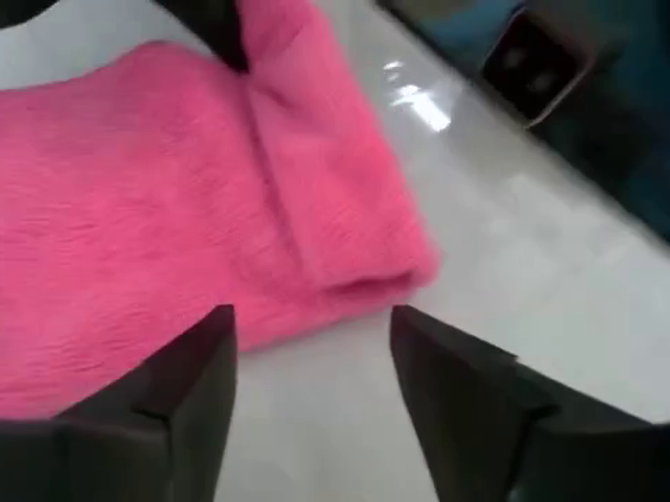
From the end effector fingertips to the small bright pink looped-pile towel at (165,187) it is 0.102 m.
